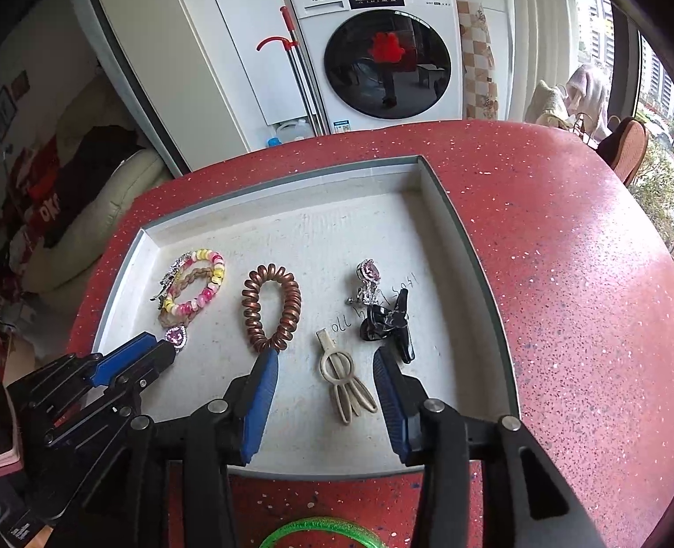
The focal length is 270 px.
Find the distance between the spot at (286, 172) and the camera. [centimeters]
28.9
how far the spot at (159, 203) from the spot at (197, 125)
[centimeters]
59.2
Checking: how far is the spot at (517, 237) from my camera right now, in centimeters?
18.0
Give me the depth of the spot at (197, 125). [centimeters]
72.9
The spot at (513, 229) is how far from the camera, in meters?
0.185
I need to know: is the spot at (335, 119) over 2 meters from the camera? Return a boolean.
False
